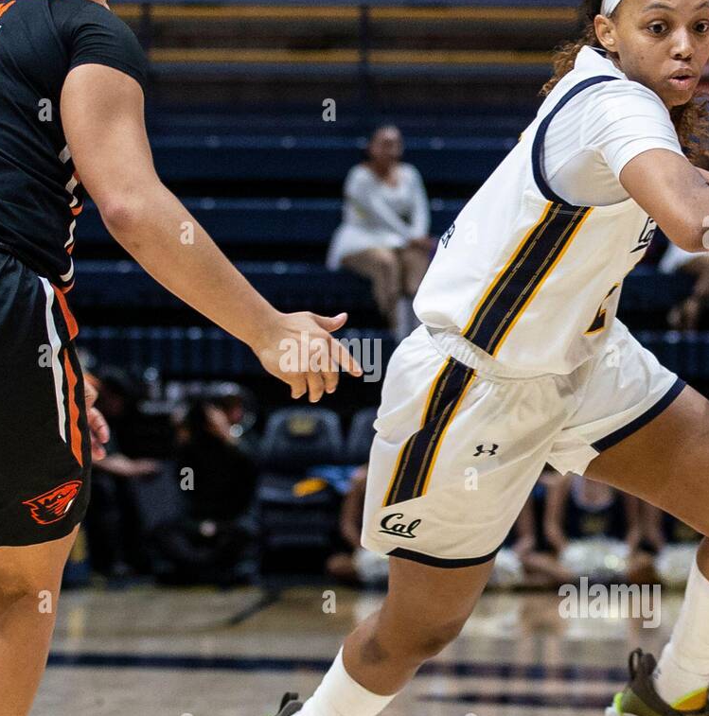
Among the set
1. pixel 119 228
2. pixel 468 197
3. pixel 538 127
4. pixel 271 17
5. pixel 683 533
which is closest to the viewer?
pixel 119 228

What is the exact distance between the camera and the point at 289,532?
9878 millimetres

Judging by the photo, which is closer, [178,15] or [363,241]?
[363,241]

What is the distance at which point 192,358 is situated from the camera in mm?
10513

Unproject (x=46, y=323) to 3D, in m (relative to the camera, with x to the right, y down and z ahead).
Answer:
(-0.54, -0.06, 2.96)

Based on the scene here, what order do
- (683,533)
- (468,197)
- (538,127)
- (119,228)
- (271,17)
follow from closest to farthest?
(119,228) < (538,127) < (683,533) < (468,197) < (271,17)

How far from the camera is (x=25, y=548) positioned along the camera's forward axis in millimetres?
3015

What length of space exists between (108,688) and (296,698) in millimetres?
2110

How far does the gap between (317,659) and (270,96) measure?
8.20 m

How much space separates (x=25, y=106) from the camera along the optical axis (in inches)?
118

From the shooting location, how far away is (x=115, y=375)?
32.2 feet

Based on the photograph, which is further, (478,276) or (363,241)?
(363,241)

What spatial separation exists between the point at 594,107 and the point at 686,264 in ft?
24.7

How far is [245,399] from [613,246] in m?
6.81

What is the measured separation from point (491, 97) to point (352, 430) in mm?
4818

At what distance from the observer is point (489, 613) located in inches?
331

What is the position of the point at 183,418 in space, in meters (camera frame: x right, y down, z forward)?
(-0.97, 0.34, 9.49)

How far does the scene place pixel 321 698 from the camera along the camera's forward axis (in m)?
3.75

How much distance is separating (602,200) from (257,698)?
298 centimetres

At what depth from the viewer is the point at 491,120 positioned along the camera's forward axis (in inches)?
509

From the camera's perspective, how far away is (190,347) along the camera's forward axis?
10507mm

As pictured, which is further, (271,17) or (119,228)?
(271,17)

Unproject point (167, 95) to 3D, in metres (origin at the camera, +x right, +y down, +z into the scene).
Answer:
(-1.61, -2.26, 14.43)
